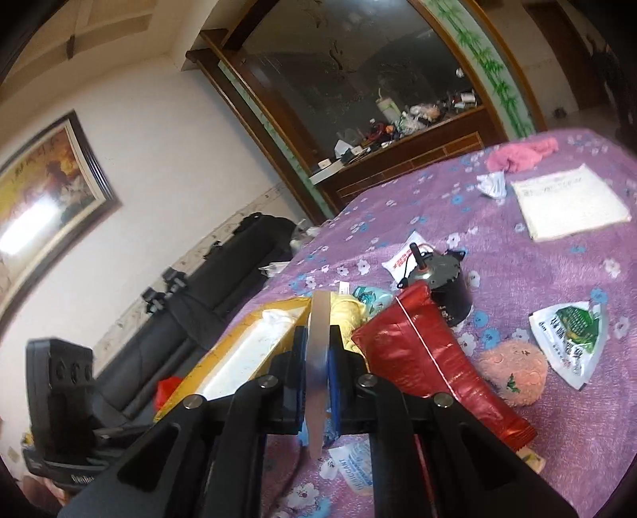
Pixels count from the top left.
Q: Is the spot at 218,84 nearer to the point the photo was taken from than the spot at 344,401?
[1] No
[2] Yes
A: [1]
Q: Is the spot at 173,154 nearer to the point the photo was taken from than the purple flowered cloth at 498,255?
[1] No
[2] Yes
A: [1]
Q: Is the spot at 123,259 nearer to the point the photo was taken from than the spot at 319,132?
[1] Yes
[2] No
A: [1]
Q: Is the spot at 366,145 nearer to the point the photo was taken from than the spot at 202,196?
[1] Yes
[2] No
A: [1]
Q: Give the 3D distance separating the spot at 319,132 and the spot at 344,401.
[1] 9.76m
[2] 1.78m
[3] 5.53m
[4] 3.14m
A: [2]
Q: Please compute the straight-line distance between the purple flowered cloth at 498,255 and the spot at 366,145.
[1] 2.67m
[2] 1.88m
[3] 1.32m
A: [3]
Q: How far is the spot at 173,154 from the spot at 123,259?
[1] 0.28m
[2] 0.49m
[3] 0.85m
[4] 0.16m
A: [3]
